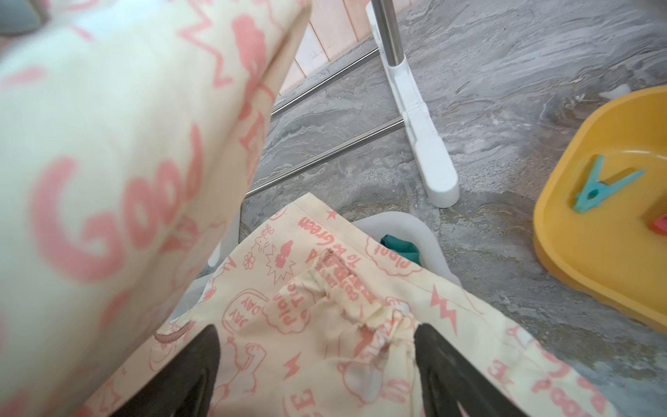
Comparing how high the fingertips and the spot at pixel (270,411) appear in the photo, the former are higher.
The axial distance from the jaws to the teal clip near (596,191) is 14 centimeters.
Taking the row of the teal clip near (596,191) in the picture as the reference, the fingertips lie below it.
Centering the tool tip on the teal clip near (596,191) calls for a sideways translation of 26 centimeters right.
